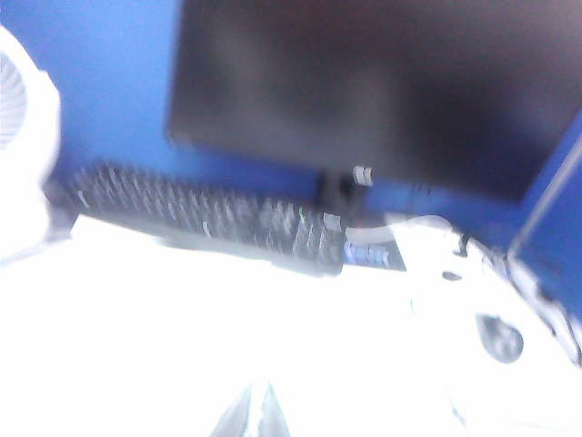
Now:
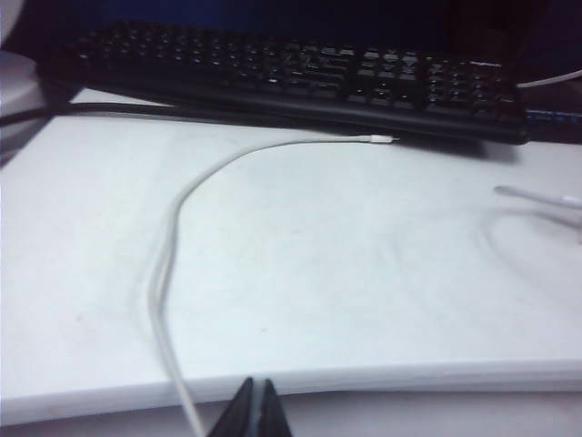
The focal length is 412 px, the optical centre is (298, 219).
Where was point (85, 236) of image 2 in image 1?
[104, 332]
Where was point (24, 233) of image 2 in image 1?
[72, 330]
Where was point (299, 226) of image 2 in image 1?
[215, 325]
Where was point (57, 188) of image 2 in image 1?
[83, 300]
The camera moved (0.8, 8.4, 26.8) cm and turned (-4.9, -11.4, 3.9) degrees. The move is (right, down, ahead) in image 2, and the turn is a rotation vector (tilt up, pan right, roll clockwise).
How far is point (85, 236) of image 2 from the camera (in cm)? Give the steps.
Same point in image 1: (104, 332)
Lens distortion: small
Corrected for the turn = (104, 332) rotated by (4.9, 11.4, -3.9) degrees = (205, 298)
Disparity in x = 205 − 85 = 120 px
Pixels from centre = 205 − 298 = -93 px
Depth = (focal length × move right − pixels from centre × move ahead) / disparity = (412 × 0.8 − (-93) × 26.8) / 120 = (329.6 − (-2492.4)) / 120 = 2822 / 120 = 23.5 cm
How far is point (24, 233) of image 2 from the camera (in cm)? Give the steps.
Same point in image 1: (72, 330)
Lens distortion: small
Corrected for the turn = (72, 330) rotated by (4.9, 11.4, -3.9) degrees = (178, 297)
Disparity in x = 178 − 24 = 154 px
Pixels from centre = 178 − 298 = -120 px
Depth = (focal length × move right − pixels from centre × move ahead) / disparity = (412 × 0.8 − (-120) × 26.8) / 154 = (329.6 − (-3216)) / 154 = 3545.6 / 154 = 23.0 cm
